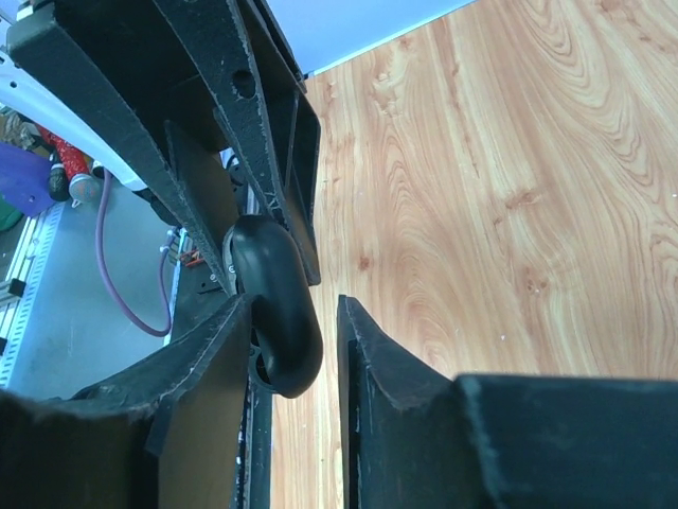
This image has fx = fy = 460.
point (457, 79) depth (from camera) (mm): 566
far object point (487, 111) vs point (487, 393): point (487, 111)
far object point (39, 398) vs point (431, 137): point (39, 398)
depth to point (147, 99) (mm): 162
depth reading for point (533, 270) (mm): 421
